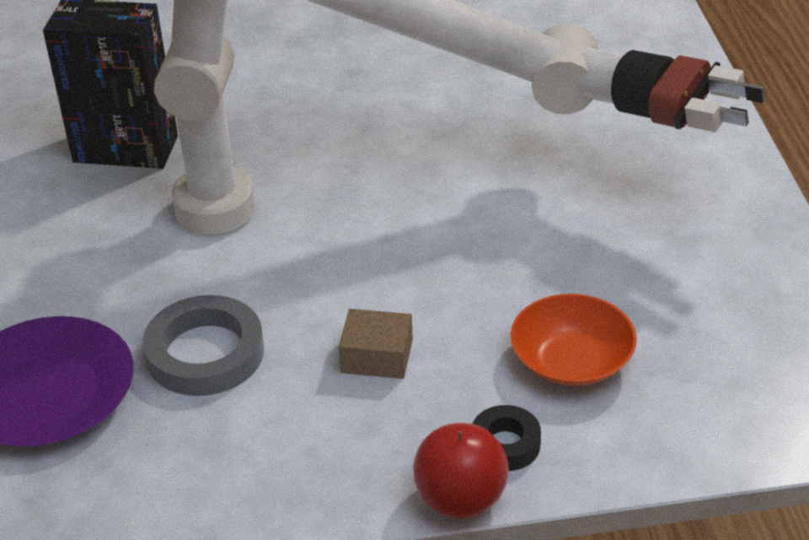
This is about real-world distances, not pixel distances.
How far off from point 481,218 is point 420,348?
0.205 metres

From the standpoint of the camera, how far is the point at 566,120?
173.0cm

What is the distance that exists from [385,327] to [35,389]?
33.6 cm

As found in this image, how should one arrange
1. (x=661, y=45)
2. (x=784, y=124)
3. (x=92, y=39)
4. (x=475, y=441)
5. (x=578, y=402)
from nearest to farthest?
(x=475, y=441)
(x=578, y=402)
(x=92, y=39)
(x=661, y=45)
(x=784, y=124)

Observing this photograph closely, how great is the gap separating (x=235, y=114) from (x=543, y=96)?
1.306 feet

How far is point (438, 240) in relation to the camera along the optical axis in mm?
1579

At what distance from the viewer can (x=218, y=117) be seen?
5.009ft

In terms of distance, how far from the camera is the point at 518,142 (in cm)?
170.2

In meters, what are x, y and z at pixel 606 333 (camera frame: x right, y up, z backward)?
(0.194, -0.061, -1.451)

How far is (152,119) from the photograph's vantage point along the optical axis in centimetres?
164.1

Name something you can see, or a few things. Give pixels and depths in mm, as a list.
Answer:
- bowl (573, 338): 1458 mm
- box (110, 82): 1616 mm

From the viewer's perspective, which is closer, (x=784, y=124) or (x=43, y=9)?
(x=43, y=9)

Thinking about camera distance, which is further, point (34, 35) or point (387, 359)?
point (34, 35)

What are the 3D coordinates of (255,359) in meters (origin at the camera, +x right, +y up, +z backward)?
(-0.141, -0.085, -1.438)

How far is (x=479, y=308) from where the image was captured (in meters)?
1.500

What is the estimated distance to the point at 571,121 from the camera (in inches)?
68.00

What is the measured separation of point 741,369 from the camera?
142.5 centimetres

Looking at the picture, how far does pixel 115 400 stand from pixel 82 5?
1.526 feet
